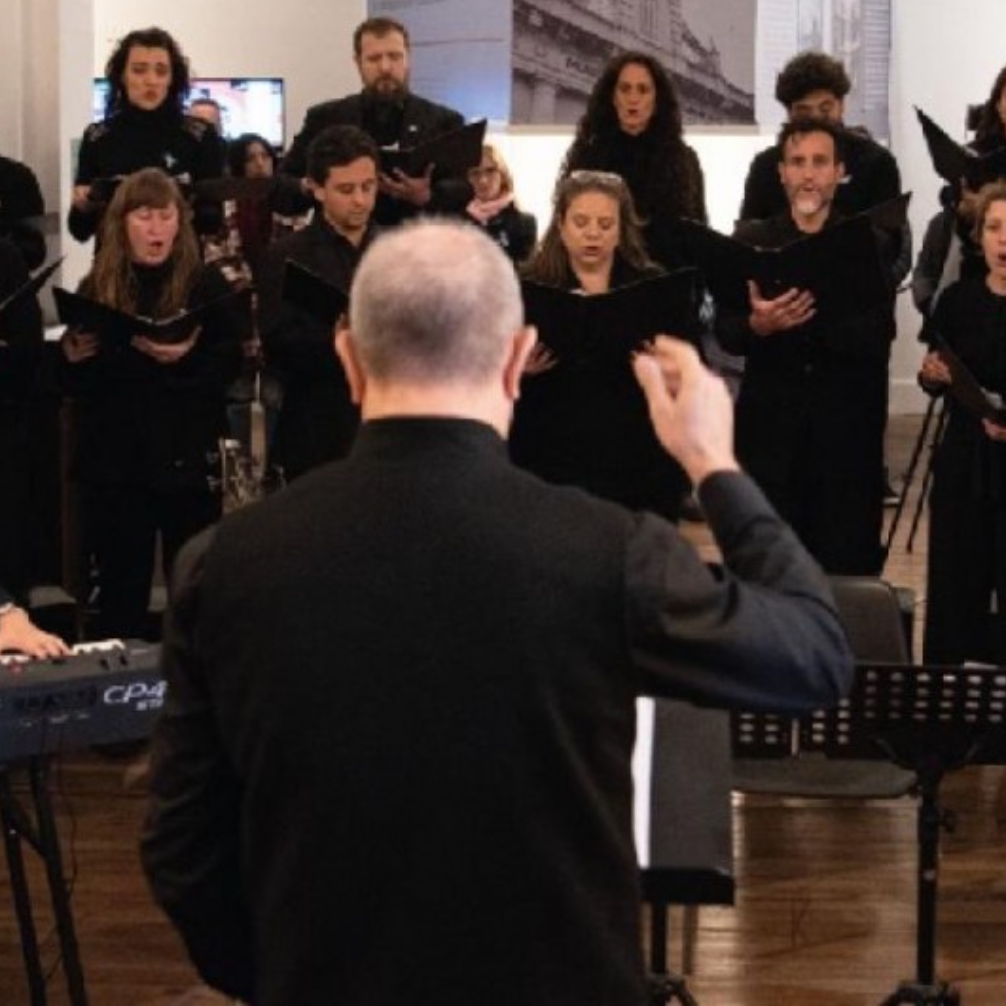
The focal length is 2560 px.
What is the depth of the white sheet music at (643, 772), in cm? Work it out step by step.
Endpoints: (645, 697), (639, 866)
Real size ~ 21.5 cm
Size in pixels = sqrt((645 - 639)**2 + (866 - 697)**2) = 169 px
Distance from the camera = focal length * real size / size in pixels = 2560 * 21.5 / 169 = 325.7 cm
